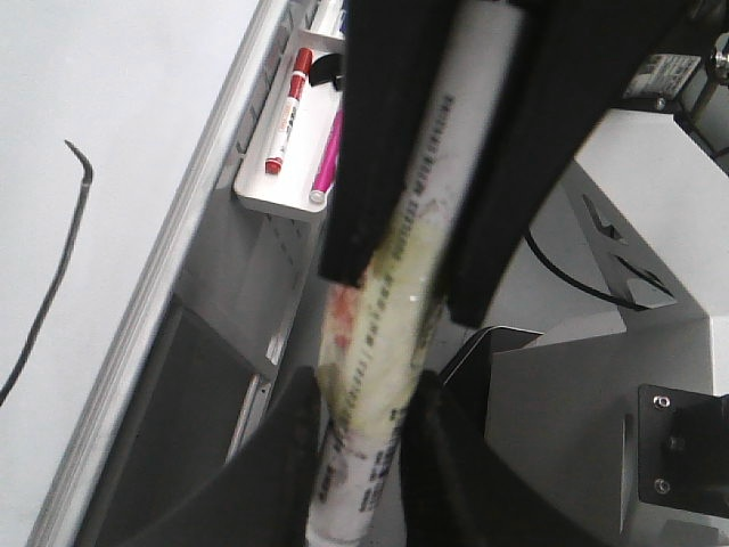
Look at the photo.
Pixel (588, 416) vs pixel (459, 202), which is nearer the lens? pixel (459, 202)
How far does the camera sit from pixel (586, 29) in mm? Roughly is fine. about 75 mm
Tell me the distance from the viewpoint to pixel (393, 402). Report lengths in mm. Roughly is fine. about 103 mm
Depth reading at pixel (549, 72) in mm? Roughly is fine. about 77 mm
